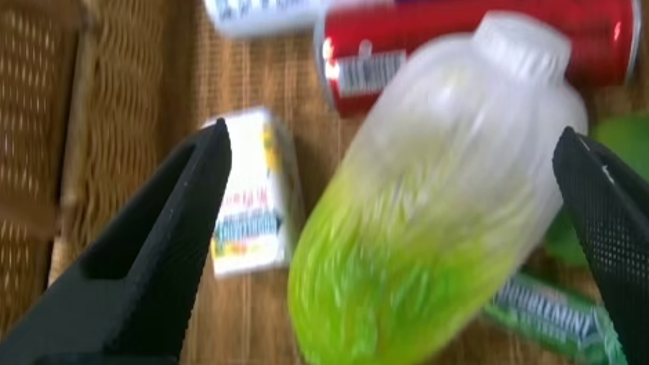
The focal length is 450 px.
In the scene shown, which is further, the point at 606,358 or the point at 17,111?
the point at 17,111

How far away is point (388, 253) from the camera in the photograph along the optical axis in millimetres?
172

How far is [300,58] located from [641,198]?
0.745 ft

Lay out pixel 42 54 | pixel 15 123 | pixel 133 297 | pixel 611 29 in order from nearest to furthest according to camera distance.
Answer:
1. pixel 133 297
2. pixel 611 29
3. pixel 15 123
4. pixel 42 54

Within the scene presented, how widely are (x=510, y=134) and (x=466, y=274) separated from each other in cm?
5.6

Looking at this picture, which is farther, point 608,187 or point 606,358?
point 606,358

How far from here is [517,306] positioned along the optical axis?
20.8 centimetres

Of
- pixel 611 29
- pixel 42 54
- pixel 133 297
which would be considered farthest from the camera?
pixel 42 54

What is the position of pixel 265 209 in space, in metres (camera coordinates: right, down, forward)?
(-0.028, 0.013, 0.223)

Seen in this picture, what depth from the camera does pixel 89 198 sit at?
0.235 m

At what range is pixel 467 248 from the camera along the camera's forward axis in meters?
0.168

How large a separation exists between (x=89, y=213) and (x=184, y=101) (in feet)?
0.318

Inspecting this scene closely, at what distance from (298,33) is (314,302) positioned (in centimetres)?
17.6

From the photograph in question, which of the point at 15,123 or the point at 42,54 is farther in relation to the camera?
the point at 42,54

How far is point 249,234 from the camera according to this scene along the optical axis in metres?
0.223

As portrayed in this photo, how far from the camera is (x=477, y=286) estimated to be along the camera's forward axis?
175mm

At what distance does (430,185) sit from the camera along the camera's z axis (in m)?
0.165

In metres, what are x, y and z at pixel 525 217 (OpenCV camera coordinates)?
(0.076, 0.013, 0.165)

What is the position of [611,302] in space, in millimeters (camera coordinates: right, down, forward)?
(63, 26, 94)

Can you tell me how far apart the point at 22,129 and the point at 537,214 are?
11.61 inches

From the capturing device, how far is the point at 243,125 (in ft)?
0.769

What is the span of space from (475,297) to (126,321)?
0.463 feet

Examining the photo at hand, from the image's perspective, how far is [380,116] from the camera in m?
0.182
